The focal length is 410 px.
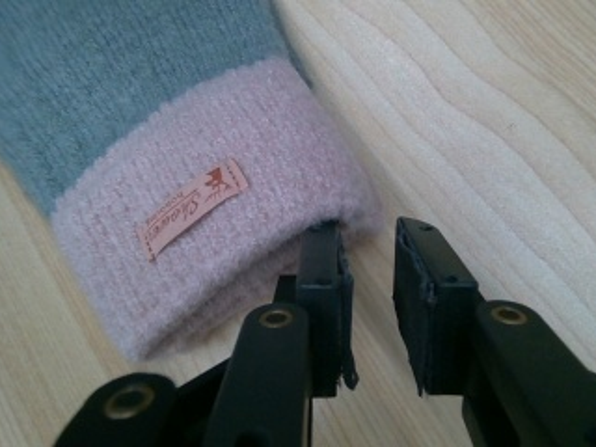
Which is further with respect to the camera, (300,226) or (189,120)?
(189,120)

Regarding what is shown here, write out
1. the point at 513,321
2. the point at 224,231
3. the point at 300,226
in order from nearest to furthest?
the point at 513,321 → the point at 300,226 → the point at 224,231

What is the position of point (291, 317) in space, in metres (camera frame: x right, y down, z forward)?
(-0.001, 0.016, 0.069)

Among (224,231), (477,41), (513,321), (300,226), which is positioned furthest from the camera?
(477,41)

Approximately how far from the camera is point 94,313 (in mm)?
140

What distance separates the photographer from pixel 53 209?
142 millimetres

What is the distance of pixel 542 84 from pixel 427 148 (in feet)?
0.151

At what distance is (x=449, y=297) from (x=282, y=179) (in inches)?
2.36

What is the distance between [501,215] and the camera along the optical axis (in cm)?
12.7

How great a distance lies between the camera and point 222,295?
10.6 cm

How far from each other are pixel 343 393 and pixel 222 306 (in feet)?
0.160

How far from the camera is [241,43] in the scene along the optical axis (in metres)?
0.140

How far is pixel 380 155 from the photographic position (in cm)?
13.6

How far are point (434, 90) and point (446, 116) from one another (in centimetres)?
1.0

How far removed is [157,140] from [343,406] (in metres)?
0.102

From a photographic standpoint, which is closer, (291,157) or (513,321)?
(513,321)

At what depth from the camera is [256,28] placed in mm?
141

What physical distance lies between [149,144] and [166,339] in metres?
0.061

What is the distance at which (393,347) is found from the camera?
12.4 cm

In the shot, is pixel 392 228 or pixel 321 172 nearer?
pixel 321 172

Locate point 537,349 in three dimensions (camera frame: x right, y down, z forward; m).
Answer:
(0.036, 0.019, 0.057)

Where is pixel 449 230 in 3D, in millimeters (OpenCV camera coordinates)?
(50, 2, 128)

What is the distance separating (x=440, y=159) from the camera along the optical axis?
0.436ft
